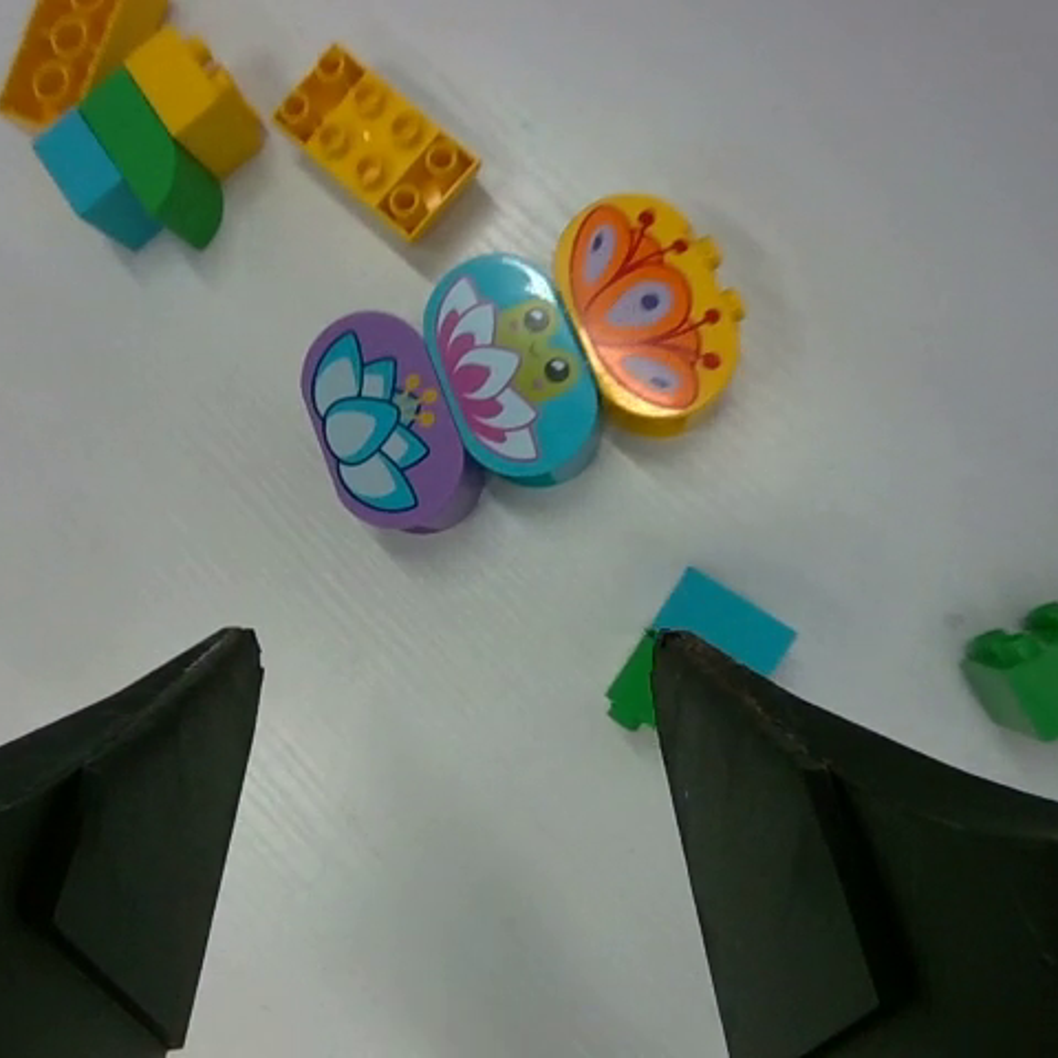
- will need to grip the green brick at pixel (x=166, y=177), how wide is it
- 1.9 centimeters
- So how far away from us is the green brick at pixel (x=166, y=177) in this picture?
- 25.9 centimeters
